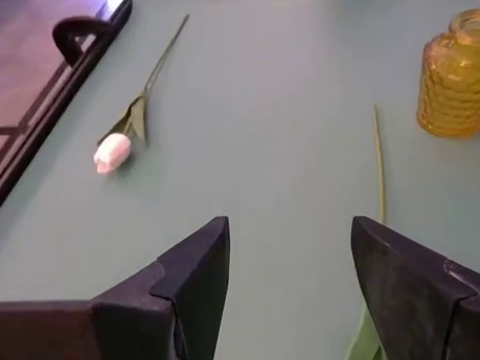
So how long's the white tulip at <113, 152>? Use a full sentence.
Based on the photo, the length of the white tulip at <113, 152> is estimated at 45 millimeters.

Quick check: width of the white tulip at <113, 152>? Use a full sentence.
Edge to edge, the white tulip at <113, 152> spans 31 millimeters.

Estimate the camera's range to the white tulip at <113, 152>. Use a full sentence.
The image puts the white tulip at <113, 152> at a depth of 354 millimeters.

